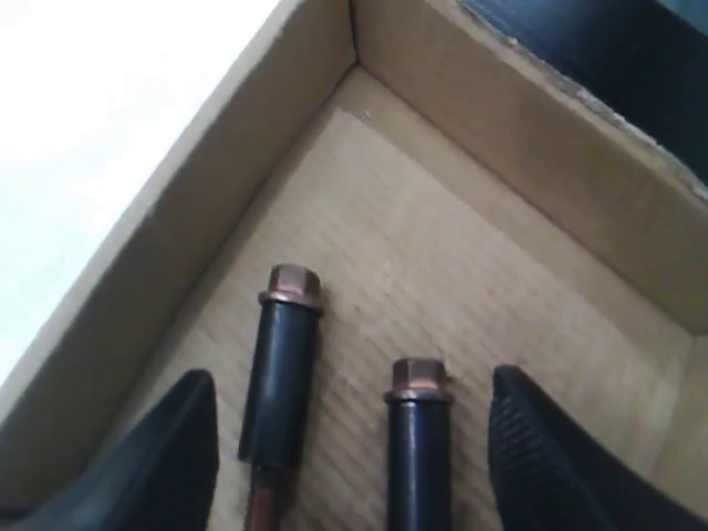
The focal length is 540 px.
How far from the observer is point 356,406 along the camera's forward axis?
0.152 m

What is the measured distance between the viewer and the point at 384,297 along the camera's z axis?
0.161m

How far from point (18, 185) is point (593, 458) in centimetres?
16.1

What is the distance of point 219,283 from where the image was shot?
161 mm

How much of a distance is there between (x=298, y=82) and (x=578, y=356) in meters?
0.112

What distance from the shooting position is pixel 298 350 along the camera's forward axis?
14.3cm

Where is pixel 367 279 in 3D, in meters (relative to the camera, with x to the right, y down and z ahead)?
(0.003, 0.011, 0.163)

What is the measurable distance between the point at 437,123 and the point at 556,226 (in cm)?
4.9

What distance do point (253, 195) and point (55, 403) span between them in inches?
2.97

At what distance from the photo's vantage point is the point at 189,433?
101 millimetres

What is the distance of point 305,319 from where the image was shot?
0.145m

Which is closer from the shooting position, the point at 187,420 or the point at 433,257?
the point at 187,420

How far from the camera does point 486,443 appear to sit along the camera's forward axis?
15.0 cm

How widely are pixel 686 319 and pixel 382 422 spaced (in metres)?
0.091

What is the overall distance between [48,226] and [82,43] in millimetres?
62

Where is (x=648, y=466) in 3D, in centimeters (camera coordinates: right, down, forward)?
(7.8, 6.0, 14.8)

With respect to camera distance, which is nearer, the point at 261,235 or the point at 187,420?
the point at 187,420

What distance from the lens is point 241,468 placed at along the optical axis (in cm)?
14.8

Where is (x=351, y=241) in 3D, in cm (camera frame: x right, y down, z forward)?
(-0.2, 0.0, 16.7)

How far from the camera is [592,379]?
0.509ft
